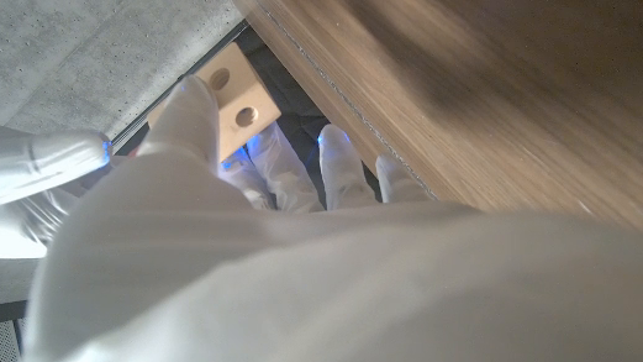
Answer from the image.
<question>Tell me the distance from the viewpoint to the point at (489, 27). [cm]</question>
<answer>11.6</answer>
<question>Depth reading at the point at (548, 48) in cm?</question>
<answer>10.1</answer>
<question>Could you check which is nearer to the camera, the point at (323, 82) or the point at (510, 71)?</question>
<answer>point at (510, 71)</answer>
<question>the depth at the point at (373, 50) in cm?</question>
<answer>21.7</answer>
